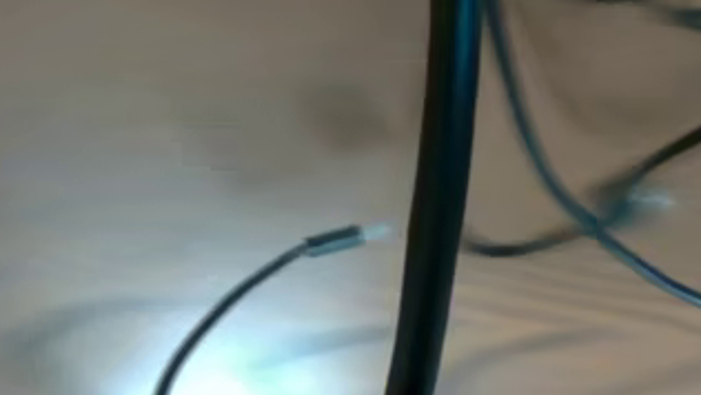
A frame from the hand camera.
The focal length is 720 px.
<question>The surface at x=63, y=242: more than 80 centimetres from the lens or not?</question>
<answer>no</answer>
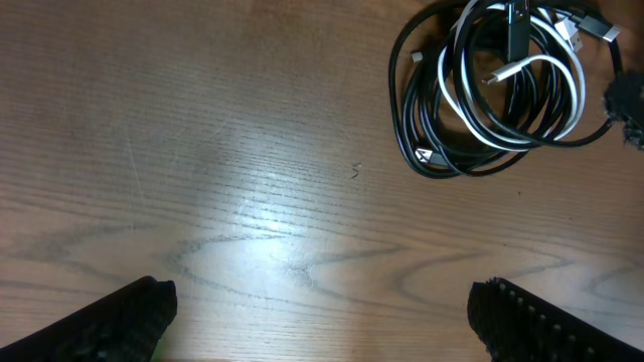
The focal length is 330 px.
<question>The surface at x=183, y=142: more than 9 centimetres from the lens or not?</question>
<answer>yes</answer>
